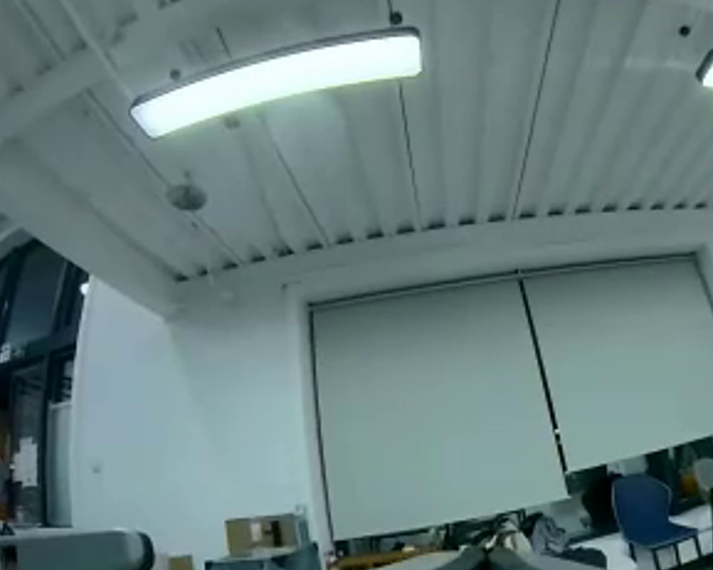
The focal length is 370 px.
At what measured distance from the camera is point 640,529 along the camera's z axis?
5.063 ft

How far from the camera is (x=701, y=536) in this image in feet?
4.546

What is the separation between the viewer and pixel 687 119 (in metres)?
1.742

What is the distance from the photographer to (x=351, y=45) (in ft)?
4.476

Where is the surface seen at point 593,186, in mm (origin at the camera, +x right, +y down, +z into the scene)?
(1694, -826, 2419)

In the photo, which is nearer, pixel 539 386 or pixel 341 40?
pixel 341 40

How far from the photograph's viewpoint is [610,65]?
159.5cm

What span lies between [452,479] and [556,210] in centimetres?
225.7

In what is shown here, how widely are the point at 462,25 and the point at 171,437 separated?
330.1 centimetres

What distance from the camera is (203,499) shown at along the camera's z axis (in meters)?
2.563

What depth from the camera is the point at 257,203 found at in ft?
8.715

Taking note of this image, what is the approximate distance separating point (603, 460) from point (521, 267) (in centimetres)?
168.0

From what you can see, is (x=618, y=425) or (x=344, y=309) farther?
(x=344, y=309)

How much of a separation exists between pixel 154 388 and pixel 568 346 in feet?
11.227

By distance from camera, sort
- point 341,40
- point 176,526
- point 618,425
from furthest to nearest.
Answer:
point 176,526, point 618,425, point 341,40

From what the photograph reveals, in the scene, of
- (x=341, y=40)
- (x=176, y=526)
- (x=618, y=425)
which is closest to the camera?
(x=341, y=40)

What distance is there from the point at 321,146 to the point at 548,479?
2.636m

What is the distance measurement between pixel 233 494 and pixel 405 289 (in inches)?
80.83

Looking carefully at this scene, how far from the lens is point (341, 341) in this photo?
303.0 cm

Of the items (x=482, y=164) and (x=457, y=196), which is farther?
(x=457, y=196)

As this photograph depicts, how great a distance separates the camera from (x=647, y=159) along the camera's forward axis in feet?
6.888

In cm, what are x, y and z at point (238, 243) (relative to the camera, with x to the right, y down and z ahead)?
(-90.7, -32.8, 302.0)

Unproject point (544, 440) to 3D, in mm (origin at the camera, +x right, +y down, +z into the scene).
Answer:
(1294, 1097, 2237)
